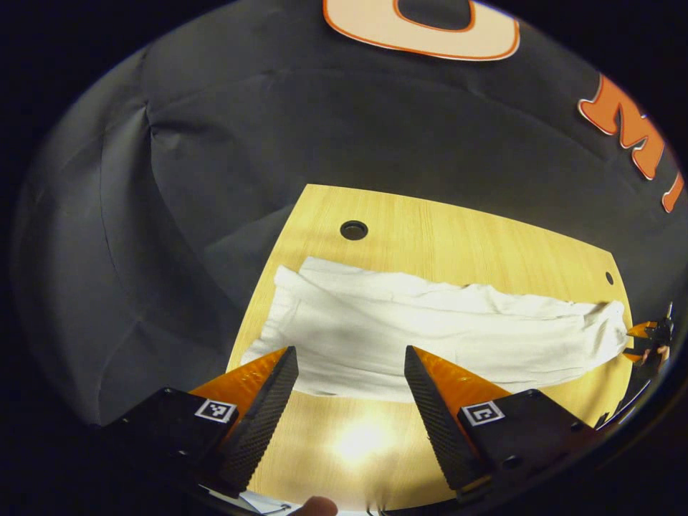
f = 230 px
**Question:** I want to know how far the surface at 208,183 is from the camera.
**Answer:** About 0.395 metres

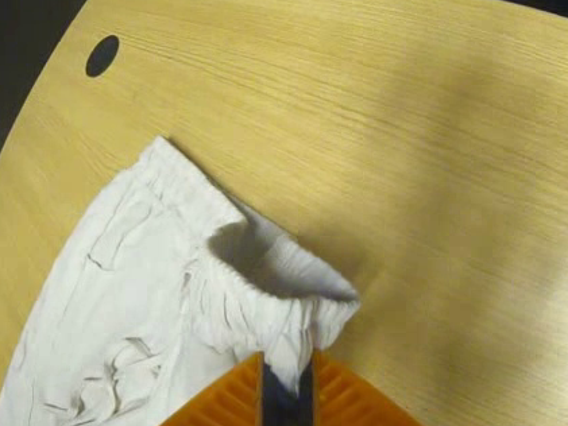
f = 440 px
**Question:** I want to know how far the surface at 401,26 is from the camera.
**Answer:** About 0.256 metres

